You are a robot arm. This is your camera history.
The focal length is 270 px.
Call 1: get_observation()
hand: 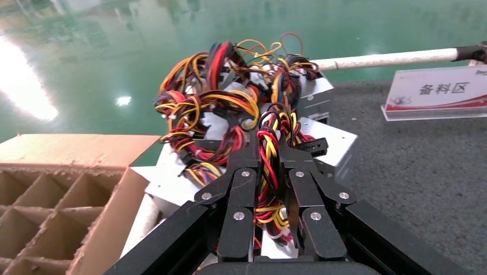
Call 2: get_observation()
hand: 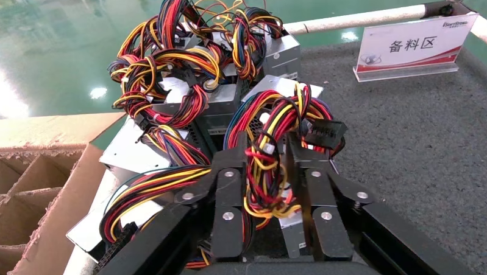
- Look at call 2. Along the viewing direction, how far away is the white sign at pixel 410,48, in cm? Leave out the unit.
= 50.7
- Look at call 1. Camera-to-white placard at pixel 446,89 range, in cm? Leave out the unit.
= 50.8
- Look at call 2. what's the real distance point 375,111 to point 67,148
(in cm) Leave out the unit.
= 54.3
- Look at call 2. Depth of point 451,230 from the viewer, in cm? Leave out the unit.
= 32.2
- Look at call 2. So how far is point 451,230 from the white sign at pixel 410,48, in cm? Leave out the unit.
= 35.1
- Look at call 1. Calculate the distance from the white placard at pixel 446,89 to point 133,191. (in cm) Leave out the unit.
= 62.0
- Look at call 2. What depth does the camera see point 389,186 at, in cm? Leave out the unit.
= 37.3
